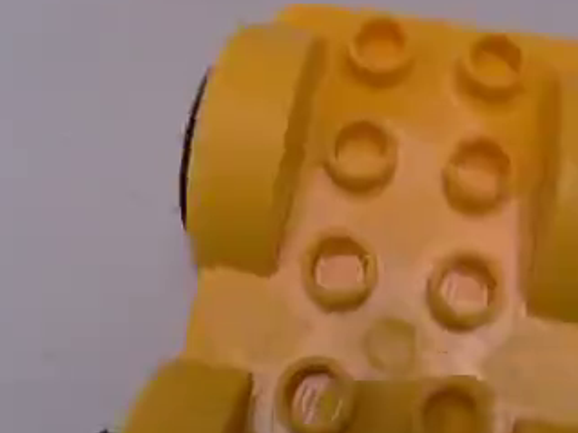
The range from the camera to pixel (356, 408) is 81 millimeters.
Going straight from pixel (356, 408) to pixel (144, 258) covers 49 millimeters.
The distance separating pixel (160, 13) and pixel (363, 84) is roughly 54 millimeters.
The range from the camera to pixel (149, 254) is 116 millimeters.
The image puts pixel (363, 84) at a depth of 92 millimeters.
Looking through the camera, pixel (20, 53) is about 131 millimeters away.
